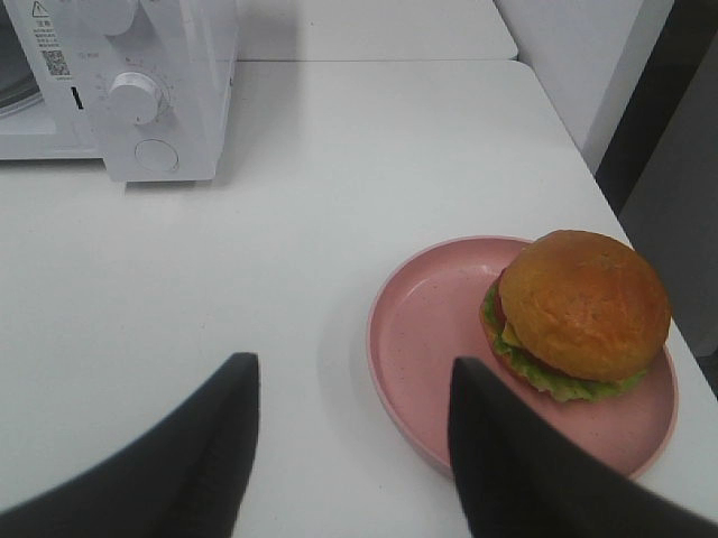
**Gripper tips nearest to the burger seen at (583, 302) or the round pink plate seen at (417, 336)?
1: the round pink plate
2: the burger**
2

